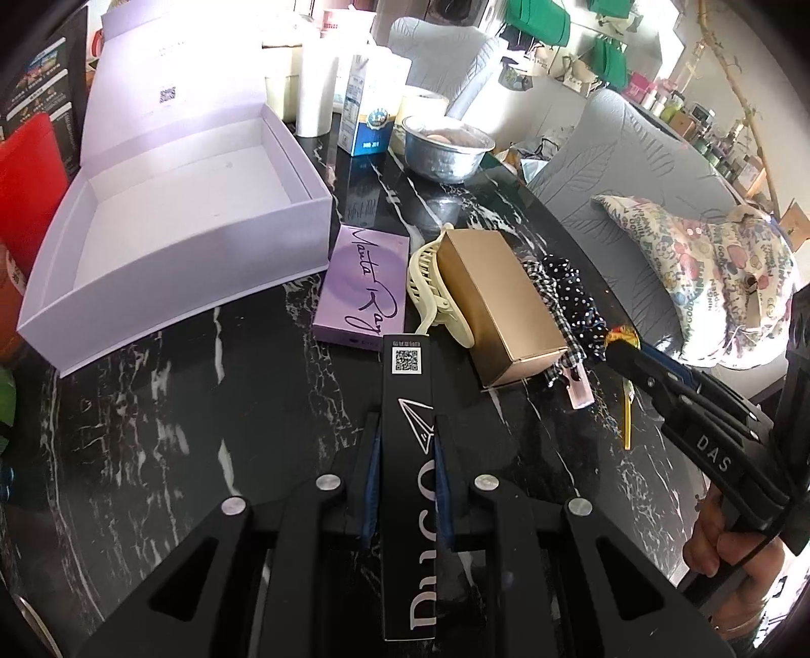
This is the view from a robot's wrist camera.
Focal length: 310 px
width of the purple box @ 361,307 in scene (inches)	1.9
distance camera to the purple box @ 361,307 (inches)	6.8
